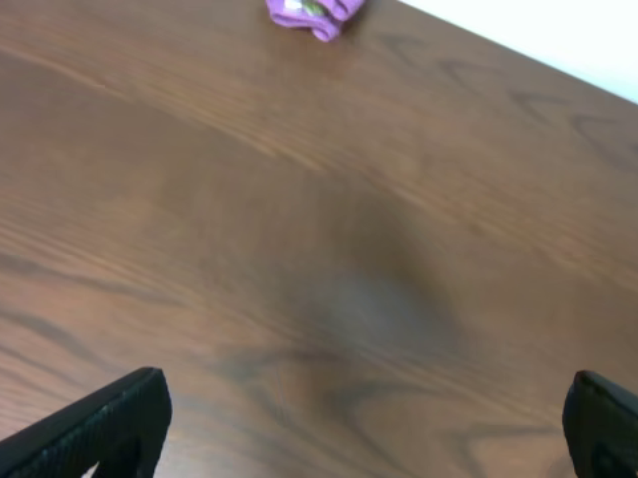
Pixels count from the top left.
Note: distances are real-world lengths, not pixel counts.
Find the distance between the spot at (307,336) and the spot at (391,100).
My estimate is 31.6cm.
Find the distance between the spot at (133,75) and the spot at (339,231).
My estimate is 28.1cm.
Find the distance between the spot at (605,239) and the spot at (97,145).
My estimate is 57.1cm.
